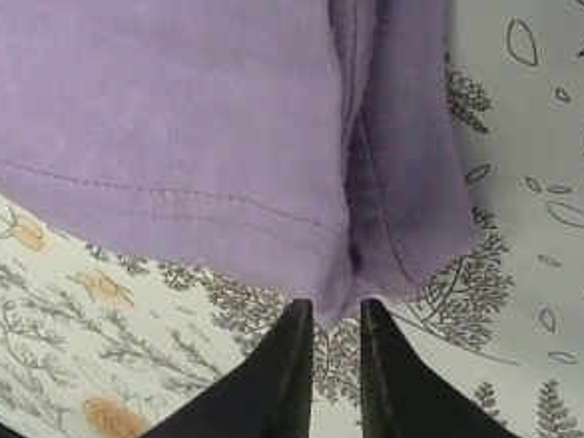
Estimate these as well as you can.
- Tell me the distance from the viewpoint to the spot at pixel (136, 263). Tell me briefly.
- The spot at pixel (136, 263) is at a depth of 23.5 cm.
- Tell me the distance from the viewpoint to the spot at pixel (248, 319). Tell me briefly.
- The spot at pixel (248, 319) is at a depth of 22.8 cm.
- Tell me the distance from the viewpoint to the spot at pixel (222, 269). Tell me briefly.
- The spot at pixel (222, 269) is at a depth of 17.7 cm.
